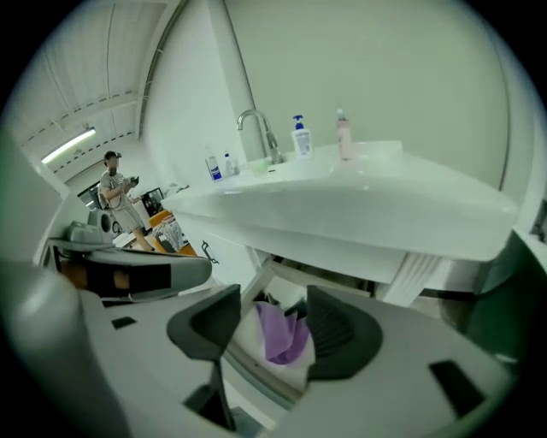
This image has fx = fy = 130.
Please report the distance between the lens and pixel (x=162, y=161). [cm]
166.8cm
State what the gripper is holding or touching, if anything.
Apparently a purple cloth
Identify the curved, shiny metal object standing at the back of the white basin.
It is a faucet.
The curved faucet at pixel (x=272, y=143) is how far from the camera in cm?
51.0cm
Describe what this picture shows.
A fisheye view from a gripper shows a white sink with a faucet and bottles on it, an open drawer below with a purple cloth, and a person standing in the background on the left.
